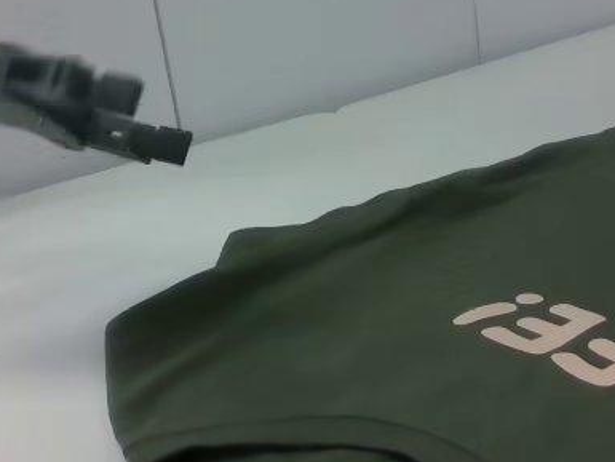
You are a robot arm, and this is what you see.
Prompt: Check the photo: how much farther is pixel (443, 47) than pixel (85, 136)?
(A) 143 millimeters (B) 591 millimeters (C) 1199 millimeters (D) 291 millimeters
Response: (B) 591 millimeters

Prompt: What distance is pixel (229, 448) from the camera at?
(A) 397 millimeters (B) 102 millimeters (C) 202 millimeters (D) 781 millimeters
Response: (A) 397 millimeters

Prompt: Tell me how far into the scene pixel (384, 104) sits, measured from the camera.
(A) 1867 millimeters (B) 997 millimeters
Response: (B) 997 millimeters

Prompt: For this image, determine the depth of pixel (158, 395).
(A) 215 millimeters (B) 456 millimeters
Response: (B) 456 millimeters

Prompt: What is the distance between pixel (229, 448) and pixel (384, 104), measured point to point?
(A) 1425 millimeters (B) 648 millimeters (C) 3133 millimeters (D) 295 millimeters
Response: (B) 648 millimeters

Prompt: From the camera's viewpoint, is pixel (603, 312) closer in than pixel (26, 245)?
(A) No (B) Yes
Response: (B) Yes

